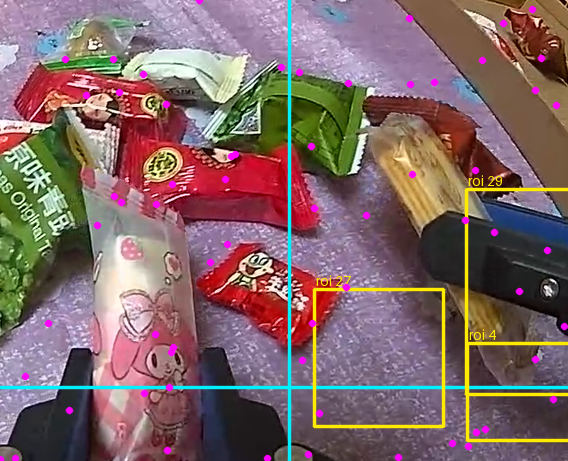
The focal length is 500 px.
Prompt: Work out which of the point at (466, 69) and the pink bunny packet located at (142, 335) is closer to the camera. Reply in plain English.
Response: The pink bunny packet located at (142, 335) is closer to the camera.

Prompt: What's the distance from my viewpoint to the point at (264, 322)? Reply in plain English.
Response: The depth is 15.4 cm.

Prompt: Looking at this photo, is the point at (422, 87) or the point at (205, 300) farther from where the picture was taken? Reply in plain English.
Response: The point at (422, 87) sits farther back.

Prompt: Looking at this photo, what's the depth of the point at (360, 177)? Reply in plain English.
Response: I'd estimate 21.3 cm.

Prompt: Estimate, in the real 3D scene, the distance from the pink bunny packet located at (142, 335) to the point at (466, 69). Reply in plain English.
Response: That's roughly 27.8 cm.

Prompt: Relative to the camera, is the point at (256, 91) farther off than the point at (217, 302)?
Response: Yes.

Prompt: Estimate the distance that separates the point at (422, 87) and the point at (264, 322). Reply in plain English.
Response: Around 18.3 cm, point to point.

